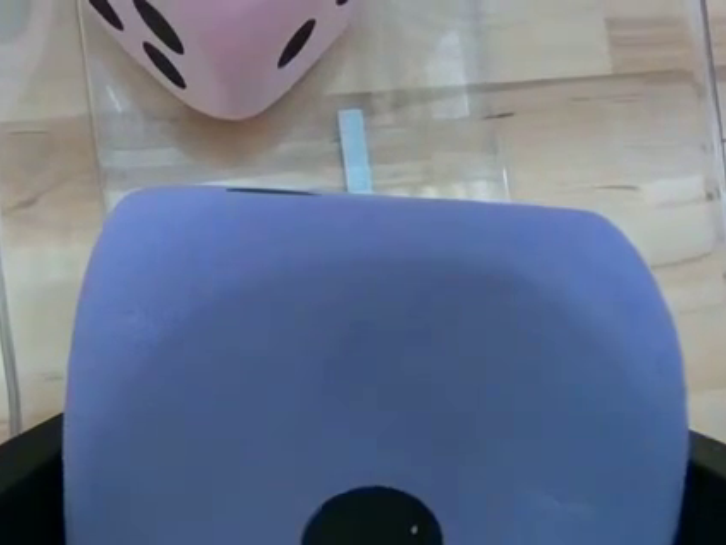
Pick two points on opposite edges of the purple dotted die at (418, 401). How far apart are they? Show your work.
Real span ≈ 7.2 cm
Endpoints: (65, 401), (684, 401)
Span in pixels = 684 - 65 = 619 px
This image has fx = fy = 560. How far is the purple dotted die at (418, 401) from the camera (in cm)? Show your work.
Distance = focal length * real span / span in pixels = 560 * 7.2 / 619 = 6.5 cm
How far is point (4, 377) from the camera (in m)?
0.189
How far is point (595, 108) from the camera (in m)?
0.218
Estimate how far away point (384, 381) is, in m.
0.062
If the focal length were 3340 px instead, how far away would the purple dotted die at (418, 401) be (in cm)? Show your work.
Distance = focal length * real span / span in pixels = 3340 * 7.2 / 619 = 38.8 cm
